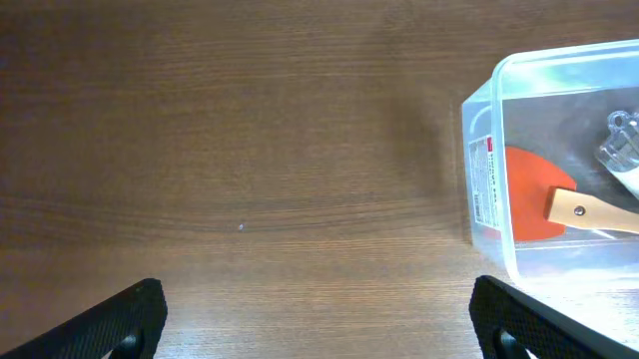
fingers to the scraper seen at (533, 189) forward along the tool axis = 0.218 meters
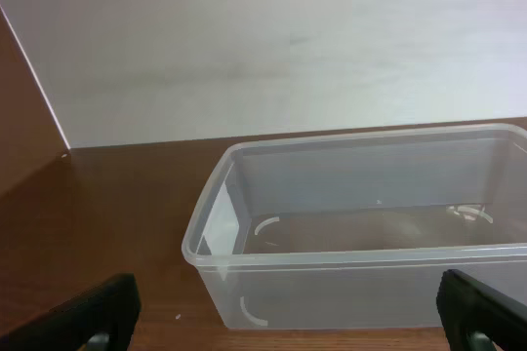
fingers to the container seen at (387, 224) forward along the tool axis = 0.240 meters
